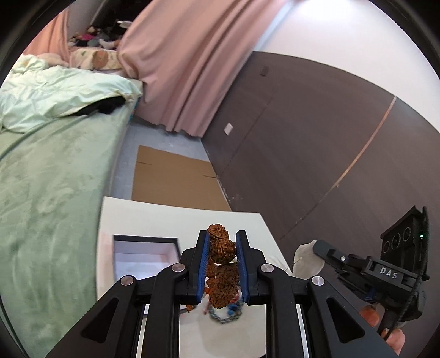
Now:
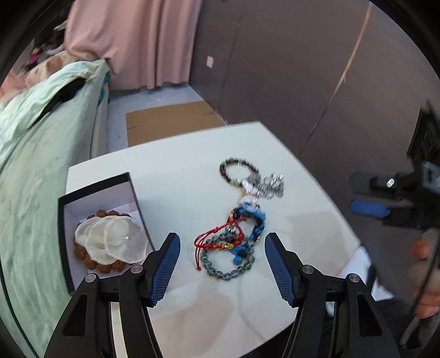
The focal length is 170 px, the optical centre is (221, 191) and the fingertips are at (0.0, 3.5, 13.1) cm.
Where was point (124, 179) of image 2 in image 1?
[172, 243]
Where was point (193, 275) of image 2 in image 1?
[199, 317]
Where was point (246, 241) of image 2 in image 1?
[238, 301]
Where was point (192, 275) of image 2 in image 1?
[198, 317]
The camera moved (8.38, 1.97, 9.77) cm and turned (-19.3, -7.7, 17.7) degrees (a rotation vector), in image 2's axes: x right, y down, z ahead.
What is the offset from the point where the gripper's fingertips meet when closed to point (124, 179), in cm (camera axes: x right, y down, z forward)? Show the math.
Same point in image 1: (172, 243)
Lens distortion: too large to triangulate
Depth by eye ~ 17.4 cm
Right of the camera ~ -11.3 cm
Down from the camera ~ -1.4 cm
Offset = (right, down, depth) - fingertips = (-11.3, -1.4, 17.4) - (0.0, 3.5, 13.1) = (-11.3, -4.9, 4.3) cm
Between the fingers? no
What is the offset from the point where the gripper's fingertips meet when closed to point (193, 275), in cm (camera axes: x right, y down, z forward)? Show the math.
Same point in image 1: (199, 317)
Lens distortion: too large to triangulate
Depth by eye ~ 17.6 cm
Right of the camera ~ -3.2 cm
Down from the camera ~ 9.7 cm
Offset = (right, down, depth) - fingertips = (-3.2, 9.7, 17.6) - (0.0, 3.5, 13.1) = (-3.2, 6.2, 4.5) cm
Between the fingers? no
